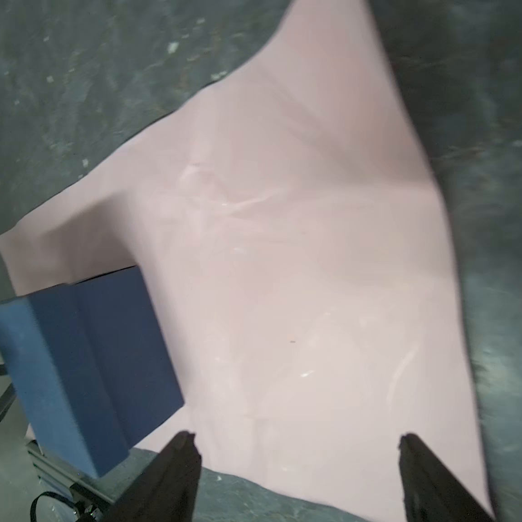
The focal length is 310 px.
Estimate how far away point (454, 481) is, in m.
0.073
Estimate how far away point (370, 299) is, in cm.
16.3
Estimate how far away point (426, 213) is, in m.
0.138
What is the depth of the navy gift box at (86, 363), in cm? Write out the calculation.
True size: about 12.9 cm
Opposite edges: (60, 285), (119, 461)
Size in pixels = sqrt((119 - 60)^2 + (461 - 285)^2) = 186 px
Depth = focal length * true size / size in pixels = 310 * 12.9 / 186 = 21.5 cm
